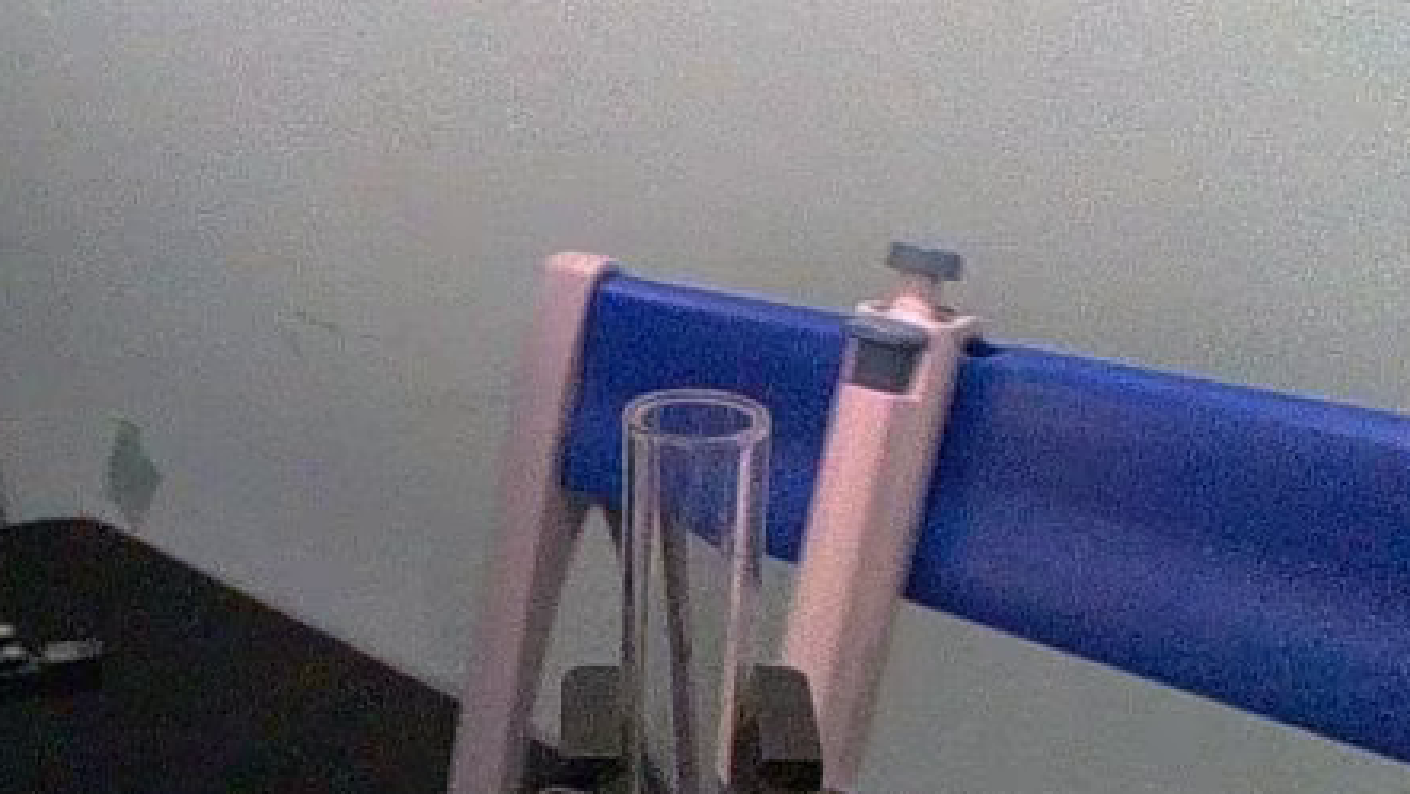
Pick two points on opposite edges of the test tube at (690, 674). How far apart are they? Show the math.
Real span ≈ 1.4 cm
Opposite edges: (623, 674), (748, 674)
Apparent span = 748 - 623 = 125 px
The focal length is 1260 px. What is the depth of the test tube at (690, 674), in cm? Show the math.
Depth = focal length · real span / apparent span = 1260 · 1.4 / 125 = 14.1 cm
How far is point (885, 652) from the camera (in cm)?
30.9
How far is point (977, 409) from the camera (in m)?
0.312
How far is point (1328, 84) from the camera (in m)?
0.346
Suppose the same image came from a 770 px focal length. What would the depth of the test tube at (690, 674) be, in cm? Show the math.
Depth = focal length · real span / apparent span = 770 · 1.4 / 125 = 8.6 cm
